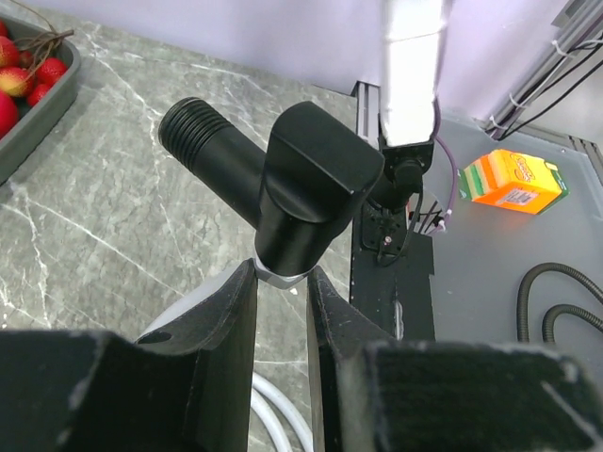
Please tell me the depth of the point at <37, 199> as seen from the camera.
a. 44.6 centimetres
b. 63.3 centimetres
a.
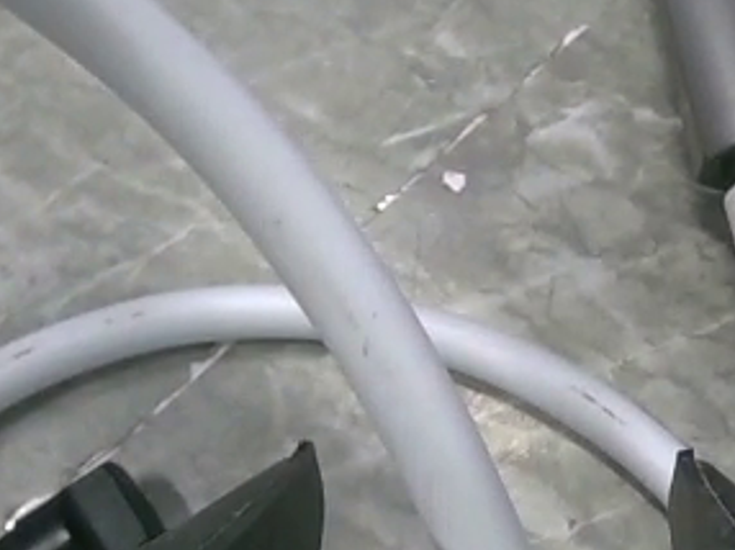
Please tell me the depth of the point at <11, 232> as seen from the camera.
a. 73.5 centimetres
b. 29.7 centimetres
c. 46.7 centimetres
b.
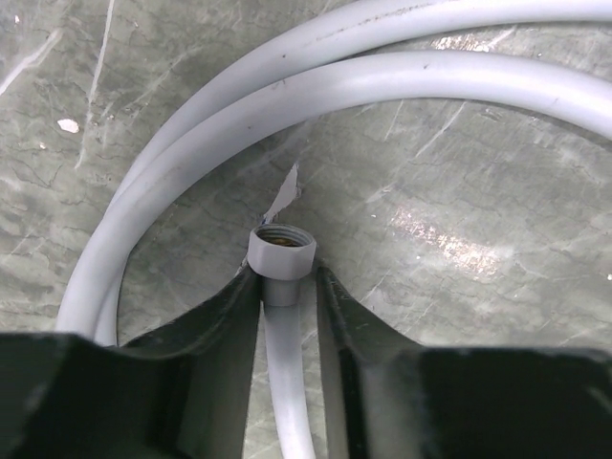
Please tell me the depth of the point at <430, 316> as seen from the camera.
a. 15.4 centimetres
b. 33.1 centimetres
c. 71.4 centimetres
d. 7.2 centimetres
a.
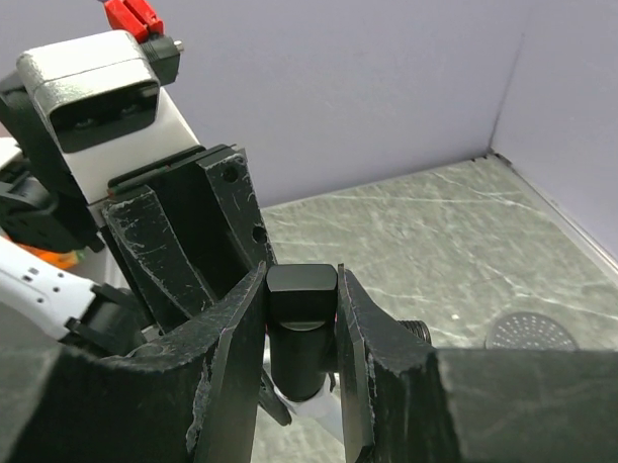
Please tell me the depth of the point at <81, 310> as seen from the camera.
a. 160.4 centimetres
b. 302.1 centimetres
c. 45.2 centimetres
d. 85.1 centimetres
c.
